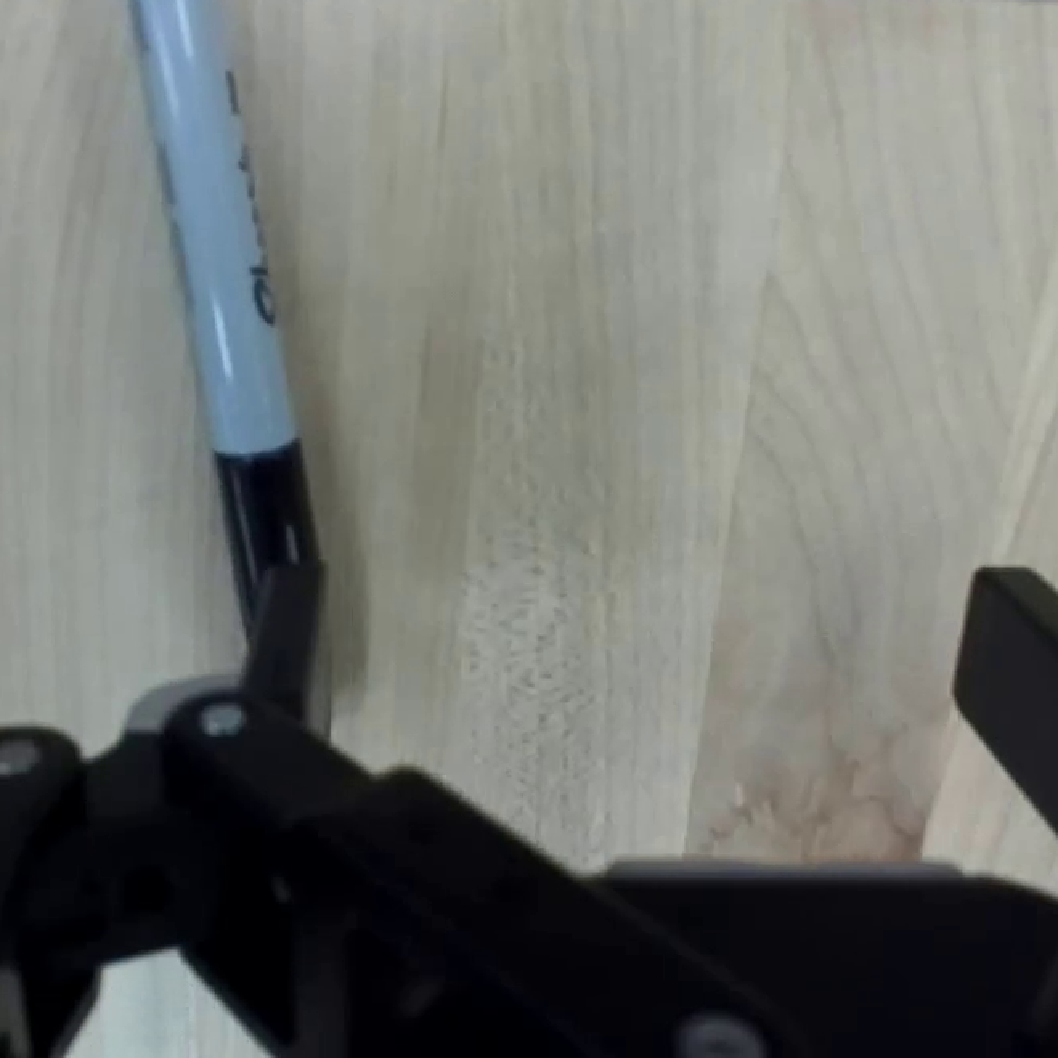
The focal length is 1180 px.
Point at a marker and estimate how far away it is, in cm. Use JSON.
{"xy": [182, 44], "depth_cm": 15.7}
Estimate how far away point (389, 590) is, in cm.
19.2
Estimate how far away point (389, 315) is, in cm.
17.8
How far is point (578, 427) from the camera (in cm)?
18.5
